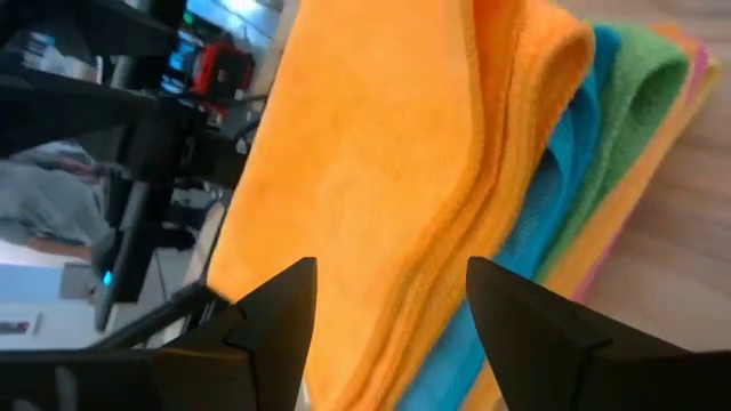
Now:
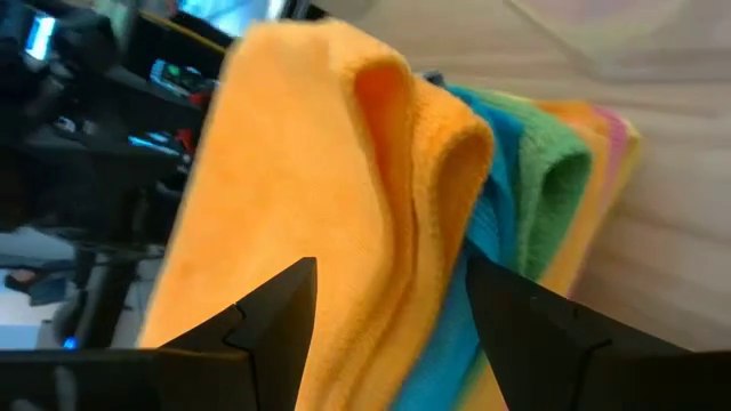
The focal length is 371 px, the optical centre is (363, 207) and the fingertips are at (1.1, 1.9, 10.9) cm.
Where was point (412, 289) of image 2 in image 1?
[494, 196]
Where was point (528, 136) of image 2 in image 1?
[626, 48]
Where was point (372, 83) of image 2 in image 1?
out of view
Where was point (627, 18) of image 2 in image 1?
out of view
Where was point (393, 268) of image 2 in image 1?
[478, 177]
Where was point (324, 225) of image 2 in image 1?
[409, 137]
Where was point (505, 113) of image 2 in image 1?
[606, 26]
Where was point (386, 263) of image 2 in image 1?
[472, 171]
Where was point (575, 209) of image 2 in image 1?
[659, 122]
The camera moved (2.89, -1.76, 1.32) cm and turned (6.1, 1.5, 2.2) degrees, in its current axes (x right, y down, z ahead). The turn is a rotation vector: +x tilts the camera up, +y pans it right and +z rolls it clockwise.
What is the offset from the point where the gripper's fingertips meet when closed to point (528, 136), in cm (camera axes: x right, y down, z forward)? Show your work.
Same point in image 1: (626, 48)
Lens distortion: small
With the camera's turn undone = (626, 48) rotated by (-6.1, -1.5, -2.2) degrees = (597, 86)
Parallax in x = 597 - 528 = 69 px
Pixels from centre = 597 - 363 = 234 px
Depth = (focal length * move right - pixels from centre * move ahead) / parallax = (371 * 2.89 - 234 * 1.32) / 69 = (1072.19 - 308.88) / 69 = 763.31 / 69 = 11.1 cm
Right of the camera = (x - centre x) * depth / focal length = (528 - 363) * 11.1 / 371 = 4.9 cm
Down from the camera = (y - centre y) * depth / focal length = (136 - 207) * 11.1 / 371 = -2.1 cm
From the fingertips = (right, down, depth) - fingertips = (4.9, -2.1, 11.1) - (1.1, 1.9, 10.9) = (3.8, -4.0, 0.2) cm
Would the fingertips close on that exact spot? no
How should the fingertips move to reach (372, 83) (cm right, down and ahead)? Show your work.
Same point in image 1: out of view, so can't triangulate
Estimated depth ~ 10.2 cm
Right of the camera = (x - centre x) * depth / focal length = (372 - 363) * 10.2 / 371 = 0.2 cm
Down from the camera = (y - centre y) * depth / focal length = (83 - 207) * 10.2 / 371 = -3.4 cm
From the fingertips = (right, down, depth) - fingertips = (0.2, -3.4, 10.2) - (1.1, 1.9, 10.9) = (-0.9, -5.3, -0.7) cm
Would the fingertips close on that exact spot? no
